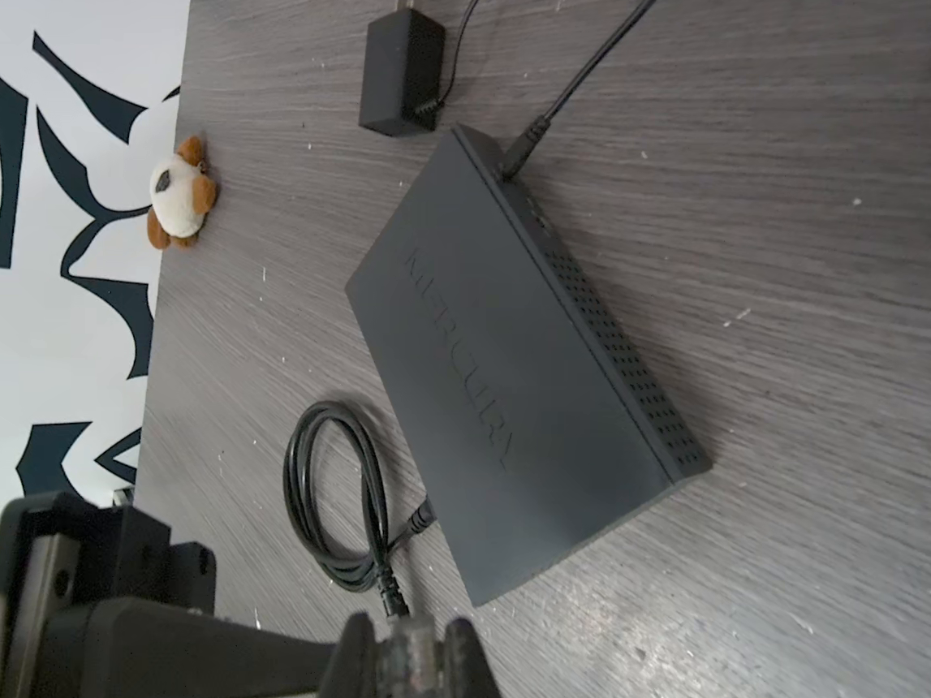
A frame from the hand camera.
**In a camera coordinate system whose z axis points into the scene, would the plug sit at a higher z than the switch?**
No

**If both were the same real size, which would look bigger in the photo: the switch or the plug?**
The plug

